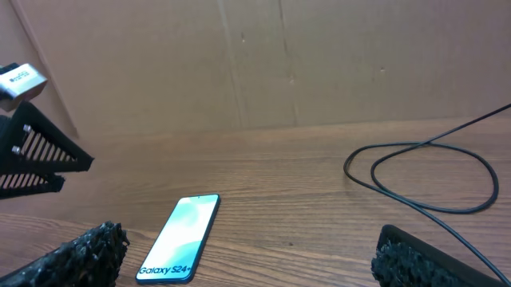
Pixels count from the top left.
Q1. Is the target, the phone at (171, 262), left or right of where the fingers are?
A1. left

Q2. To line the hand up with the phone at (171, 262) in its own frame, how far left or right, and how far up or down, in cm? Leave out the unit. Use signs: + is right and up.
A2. (-10.4, -20.3)

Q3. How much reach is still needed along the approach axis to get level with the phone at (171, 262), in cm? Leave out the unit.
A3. 16.0

